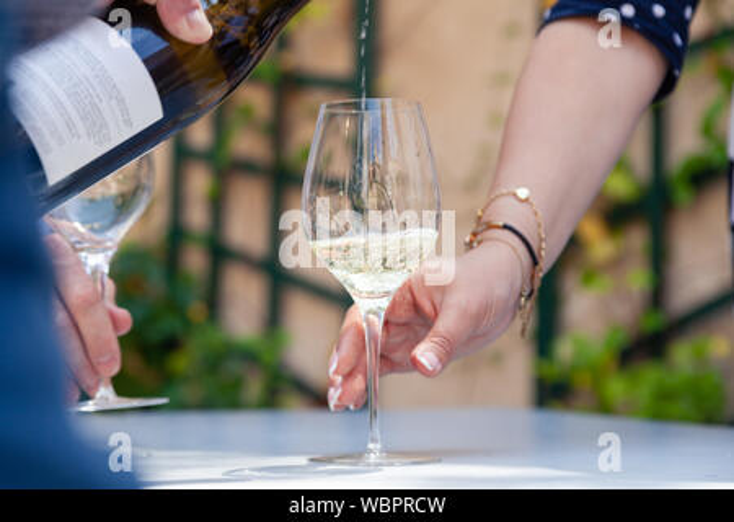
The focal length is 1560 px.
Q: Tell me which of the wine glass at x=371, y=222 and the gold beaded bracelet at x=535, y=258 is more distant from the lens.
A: Looks like the gold beaded bracelet.
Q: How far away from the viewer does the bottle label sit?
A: I'd say 77.5 cm.
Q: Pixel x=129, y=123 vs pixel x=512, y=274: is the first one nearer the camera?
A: Yes
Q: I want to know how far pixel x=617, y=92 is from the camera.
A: Looks like 113.6 cm.
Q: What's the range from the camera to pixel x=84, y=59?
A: Maybe 77.1 cm.
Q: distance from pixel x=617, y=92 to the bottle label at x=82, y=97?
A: I'd say 48.6 cm.
